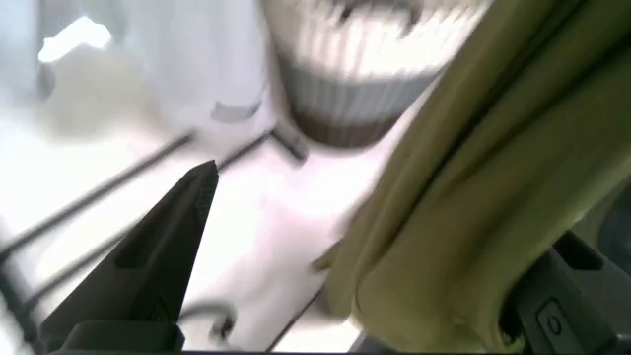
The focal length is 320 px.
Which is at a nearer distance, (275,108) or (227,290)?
(227,290)

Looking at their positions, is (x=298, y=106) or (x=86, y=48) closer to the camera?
(x=298, y=106)

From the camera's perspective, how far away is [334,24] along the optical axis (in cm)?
59.4

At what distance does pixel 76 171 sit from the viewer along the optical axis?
2.782 feet

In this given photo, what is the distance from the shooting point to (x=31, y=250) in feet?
2.418

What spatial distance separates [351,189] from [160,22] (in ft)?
1.968

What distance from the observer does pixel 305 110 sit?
2.799 ft

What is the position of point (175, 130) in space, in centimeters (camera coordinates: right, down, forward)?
(-40.6, -14.2, 93.5)

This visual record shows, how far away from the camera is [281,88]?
102.8 cm

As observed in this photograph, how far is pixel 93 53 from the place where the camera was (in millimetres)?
1054

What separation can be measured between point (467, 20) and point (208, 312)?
825mm

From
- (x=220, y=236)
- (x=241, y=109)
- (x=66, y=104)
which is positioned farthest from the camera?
(x=66, y=104)

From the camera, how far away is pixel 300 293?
2.495ft

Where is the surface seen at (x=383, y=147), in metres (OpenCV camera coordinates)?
(0.212, -0.097, 0.981)

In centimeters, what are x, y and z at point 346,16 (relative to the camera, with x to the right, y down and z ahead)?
(5.9, -29.2, 57.1)

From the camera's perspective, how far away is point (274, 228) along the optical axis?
2.706 feet

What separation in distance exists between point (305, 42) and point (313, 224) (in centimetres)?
44.2

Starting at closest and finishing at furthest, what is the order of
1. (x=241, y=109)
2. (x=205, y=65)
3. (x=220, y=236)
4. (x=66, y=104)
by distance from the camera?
1. (x=205, y=65)
2. (x=241, y=109)
3. (x=220, y=236)
4. (x=66, y=104)

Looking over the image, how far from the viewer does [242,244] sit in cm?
79.7

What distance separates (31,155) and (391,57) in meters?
0.968

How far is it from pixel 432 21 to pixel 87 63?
1054mm

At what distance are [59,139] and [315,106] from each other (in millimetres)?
728

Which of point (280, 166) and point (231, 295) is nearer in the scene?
point (231, 295)
